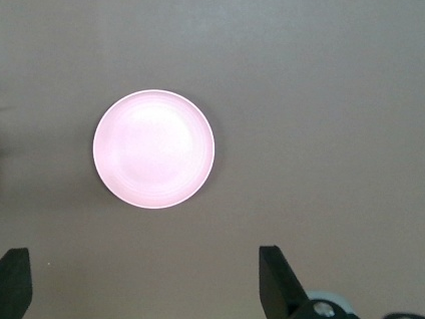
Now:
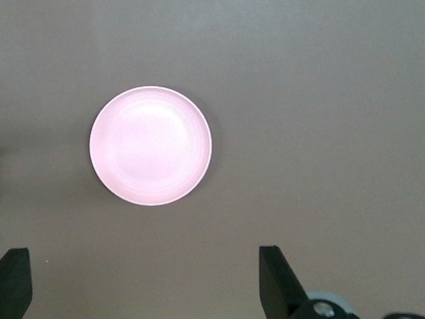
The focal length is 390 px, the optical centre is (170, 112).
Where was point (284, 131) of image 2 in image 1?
[286, 136]
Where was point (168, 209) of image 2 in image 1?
[171, 212]
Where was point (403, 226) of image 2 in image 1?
[405, 231]
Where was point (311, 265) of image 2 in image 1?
[312, 270]
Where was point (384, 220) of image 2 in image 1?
[386, 225]
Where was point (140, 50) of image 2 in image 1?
[145, 54]
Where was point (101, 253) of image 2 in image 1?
[103, 256]
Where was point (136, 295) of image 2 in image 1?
[138, 298]
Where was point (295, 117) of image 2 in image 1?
[297, 122]
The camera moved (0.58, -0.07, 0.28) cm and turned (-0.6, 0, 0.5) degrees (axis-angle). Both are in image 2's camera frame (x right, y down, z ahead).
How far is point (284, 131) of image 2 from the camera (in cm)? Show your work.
Same point in image 1: (286, 136)
Lens distortion: small
With the camera's turn undone = (286, 136) rotated by (0.6, 0, -0.5) degrees = (286, 131)
Parallax in x = 286 - 284 = 2 px, too small to triangulate
Depth by eye ~ 65.7 cm
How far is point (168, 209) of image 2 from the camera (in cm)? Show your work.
Same point in image 1: (171, 212)
Lens distortion: small
With the camera's turn undone = (171, 212) rotated by (0.6, 0, -0.5) degrees = (172, 208)
Parallax in x = 172 - 168 = 4 px, too small to triangulate
Depth by eye ~ 67.0 cm
